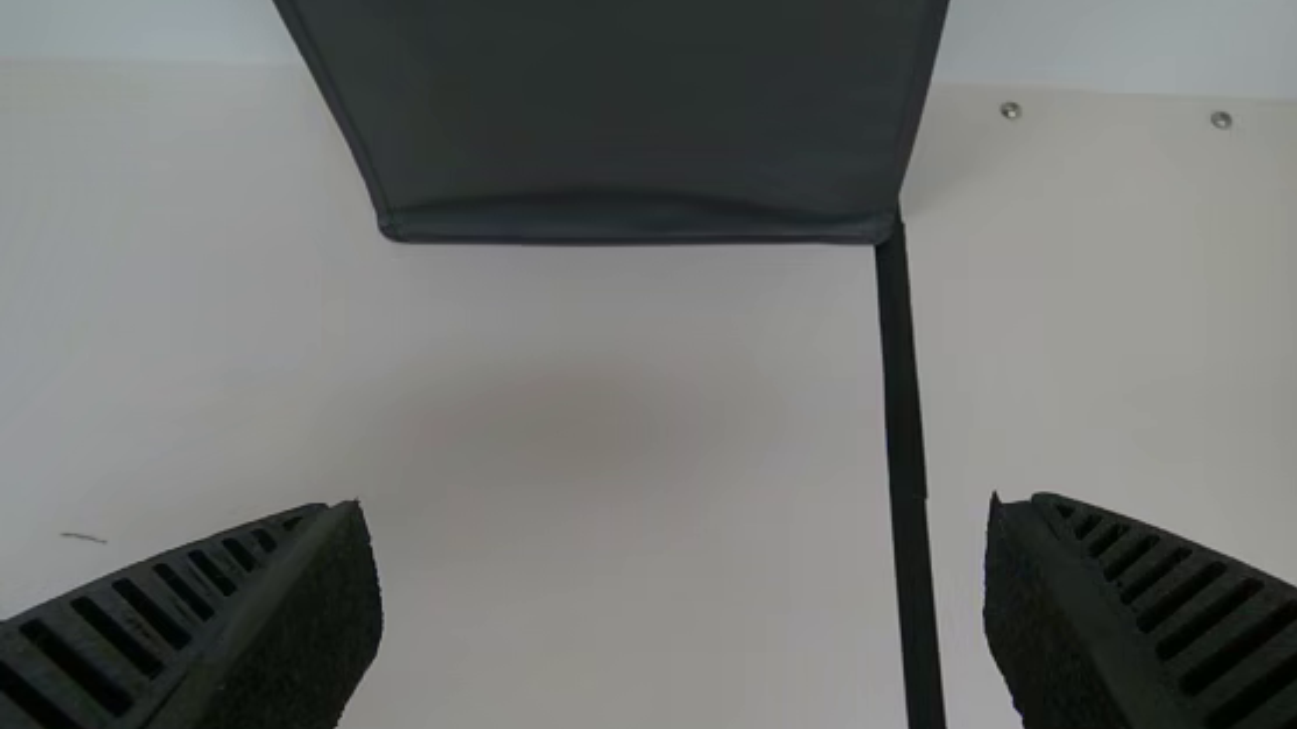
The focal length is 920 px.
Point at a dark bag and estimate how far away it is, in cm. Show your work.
Pixel: (597, 75)
Edges: (315, 74), (927, 74)
Size in pixels = 927 - 315 = 612 px
Physical size: about 28.8 cm
Distance from the camera = focal length * physical size / size in pixels = 920 * 28.8 / 612 = 43.3 cm
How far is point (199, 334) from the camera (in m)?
0.49
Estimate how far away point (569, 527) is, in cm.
45.6
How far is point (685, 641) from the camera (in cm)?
43.5
